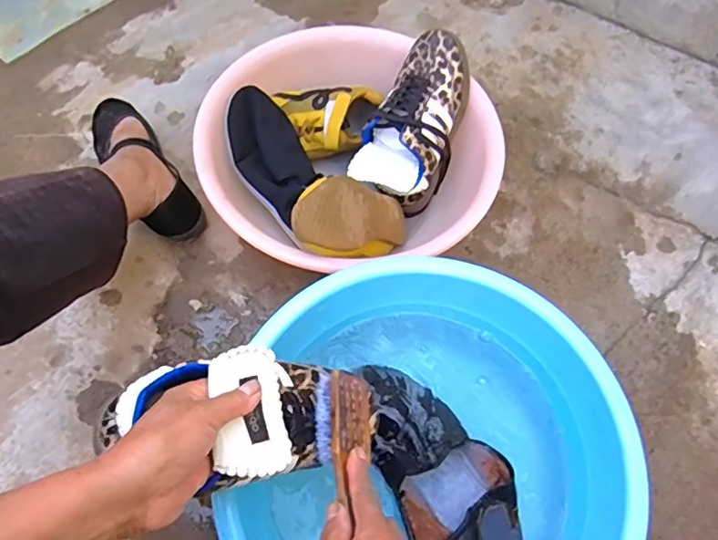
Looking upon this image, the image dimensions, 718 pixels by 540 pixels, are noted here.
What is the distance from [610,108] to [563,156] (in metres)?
0.126

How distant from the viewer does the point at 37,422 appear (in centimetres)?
61.2

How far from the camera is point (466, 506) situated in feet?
1.768

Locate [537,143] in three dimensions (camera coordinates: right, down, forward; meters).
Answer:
(0.267, -0.189, 0.825)

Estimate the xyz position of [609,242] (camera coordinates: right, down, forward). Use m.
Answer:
(0.343, -0.038, 0.754)

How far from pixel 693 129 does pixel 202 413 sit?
824 millimetres

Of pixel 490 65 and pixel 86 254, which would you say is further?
pixel 490 65

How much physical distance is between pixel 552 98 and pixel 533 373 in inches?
19.03

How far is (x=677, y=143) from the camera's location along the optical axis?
819 millimetres

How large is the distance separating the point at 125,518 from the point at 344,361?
301 mm

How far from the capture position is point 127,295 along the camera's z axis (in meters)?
0.688

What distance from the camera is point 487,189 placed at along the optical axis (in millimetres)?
638

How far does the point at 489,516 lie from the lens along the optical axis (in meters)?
0.531

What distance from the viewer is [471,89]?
0.717 meters

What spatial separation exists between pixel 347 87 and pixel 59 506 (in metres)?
0.614

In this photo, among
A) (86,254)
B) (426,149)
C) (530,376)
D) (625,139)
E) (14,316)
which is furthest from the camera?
(625,139)

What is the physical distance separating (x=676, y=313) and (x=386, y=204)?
15.69 inches

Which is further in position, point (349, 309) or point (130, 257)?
point (130, 257)

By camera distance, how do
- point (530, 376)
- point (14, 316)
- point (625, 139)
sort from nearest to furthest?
point (14, 316) → point (530, 376) → point (625, 139)

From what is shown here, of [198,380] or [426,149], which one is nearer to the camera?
[198,380]

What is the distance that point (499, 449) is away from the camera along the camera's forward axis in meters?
0.566

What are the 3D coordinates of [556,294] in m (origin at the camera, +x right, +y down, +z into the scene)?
(0.257, 0.031, 0.717)

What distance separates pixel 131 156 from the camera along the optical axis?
0.654 meters
